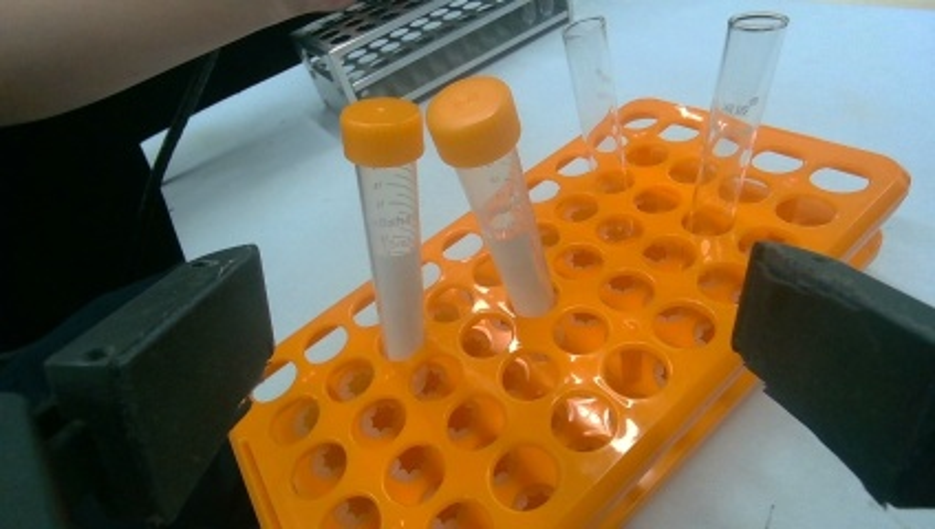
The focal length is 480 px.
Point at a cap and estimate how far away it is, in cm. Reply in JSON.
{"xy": [473, 117], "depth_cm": 10.5}
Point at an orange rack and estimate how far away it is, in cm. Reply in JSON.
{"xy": [536, 419], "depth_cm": 14.0}
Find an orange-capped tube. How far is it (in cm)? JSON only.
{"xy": [380, 122], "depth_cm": 11.7}
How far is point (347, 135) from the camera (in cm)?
12.1
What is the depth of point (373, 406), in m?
0.160
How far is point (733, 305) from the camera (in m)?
0.151
